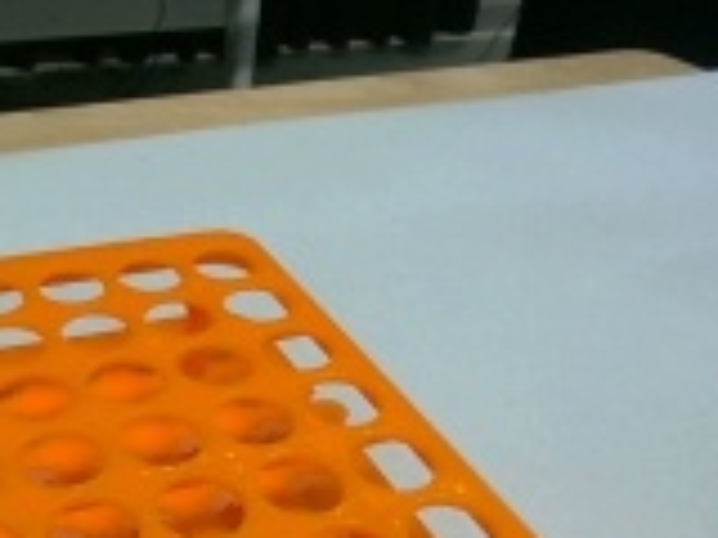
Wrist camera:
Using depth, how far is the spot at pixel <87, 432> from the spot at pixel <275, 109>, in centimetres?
40 cm

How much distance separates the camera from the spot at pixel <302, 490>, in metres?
0.21 m

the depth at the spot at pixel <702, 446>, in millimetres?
326 mm

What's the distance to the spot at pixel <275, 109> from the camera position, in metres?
0.58 m

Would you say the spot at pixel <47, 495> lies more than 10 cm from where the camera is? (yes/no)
yes

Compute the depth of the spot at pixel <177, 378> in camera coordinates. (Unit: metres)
0.23 m

